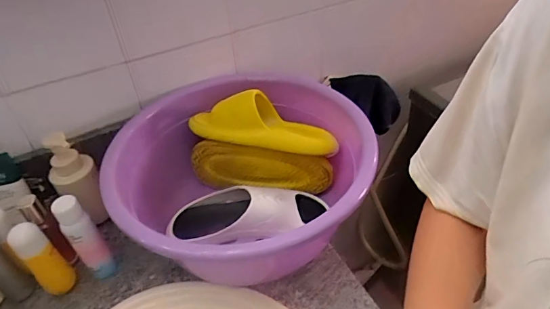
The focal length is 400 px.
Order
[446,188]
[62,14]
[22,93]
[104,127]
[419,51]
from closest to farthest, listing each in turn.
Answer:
[446,188]
[62,14]
[22,93]
[104,127]
[419,51]

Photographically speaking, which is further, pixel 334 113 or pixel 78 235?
pixel 334 113

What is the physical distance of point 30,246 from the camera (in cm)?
59.7

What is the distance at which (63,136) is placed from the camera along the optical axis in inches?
26.46

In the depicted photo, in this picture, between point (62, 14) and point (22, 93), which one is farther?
point (22, 93)

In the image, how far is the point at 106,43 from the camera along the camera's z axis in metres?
0.700

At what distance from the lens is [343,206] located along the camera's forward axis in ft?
1.722

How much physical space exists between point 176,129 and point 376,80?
0.420m

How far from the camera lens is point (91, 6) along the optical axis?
2.182 ft

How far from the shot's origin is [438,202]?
0.420 m

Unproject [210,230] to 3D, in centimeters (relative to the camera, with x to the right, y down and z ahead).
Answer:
(-11.3, 13.2, 69.8)

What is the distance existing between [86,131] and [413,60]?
0.778 meters

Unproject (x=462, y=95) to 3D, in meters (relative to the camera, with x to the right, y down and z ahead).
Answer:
(0.168, -0.053, 0.359)

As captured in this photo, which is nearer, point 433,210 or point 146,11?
point 433,210

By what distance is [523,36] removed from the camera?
0.905ft

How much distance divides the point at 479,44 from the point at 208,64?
71.0 centimetres

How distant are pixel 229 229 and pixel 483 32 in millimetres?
832

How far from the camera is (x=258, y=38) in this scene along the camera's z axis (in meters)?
0.794

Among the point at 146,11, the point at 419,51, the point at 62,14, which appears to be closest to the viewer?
the point at 62,14

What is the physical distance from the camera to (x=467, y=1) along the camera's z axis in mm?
970

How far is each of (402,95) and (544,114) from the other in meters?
0.815

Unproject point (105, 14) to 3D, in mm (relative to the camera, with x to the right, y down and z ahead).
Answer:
(-298, -246, 703)

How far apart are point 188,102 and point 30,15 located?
0.282 meters
